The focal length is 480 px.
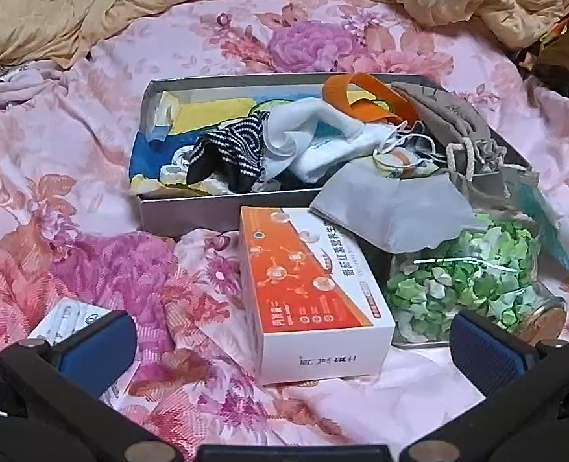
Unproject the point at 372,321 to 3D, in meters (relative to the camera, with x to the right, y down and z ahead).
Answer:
(0.051, 0.053, 0.277)

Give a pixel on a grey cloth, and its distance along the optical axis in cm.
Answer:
(390,208), 32.1 cm

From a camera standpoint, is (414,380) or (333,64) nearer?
(414,380)

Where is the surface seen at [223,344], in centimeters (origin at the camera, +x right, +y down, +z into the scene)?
(-3.8, 7.1, 29.7)

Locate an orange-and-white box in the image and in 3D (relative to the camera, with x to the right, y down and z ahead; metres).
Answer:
(313, 293), at (0.017, 0.038, 0.293)

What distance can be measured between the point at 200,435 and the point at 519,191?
0.285 metres

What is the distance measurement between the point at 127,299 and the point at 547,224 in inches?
12.38

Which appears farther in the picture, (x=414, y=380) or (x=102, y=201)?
(x=102, y=201)

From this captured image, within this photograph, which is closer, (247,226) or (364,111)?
(247,226)

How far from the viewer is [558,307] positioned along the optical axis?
0.891 feet

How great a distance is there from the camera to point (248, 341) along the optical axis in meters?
0.301

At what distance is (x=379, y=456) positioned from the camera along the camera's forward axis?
0.062 meters

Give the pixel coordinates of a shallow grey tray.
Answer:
(222, 208)

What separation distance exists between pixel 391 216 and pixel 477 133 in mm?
173

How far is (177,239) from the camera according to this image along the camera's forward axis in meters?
0.384

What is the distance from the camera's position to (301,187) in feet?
1.399

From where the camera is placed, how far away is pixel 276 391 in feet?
0.904

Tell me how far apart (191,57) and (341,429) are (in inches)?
20.33

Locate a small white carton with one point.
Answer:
[63,321]

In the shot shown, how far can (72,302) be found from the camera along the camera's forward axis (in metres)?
0.281

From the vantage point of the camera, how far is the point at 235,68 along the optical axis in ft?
2.010
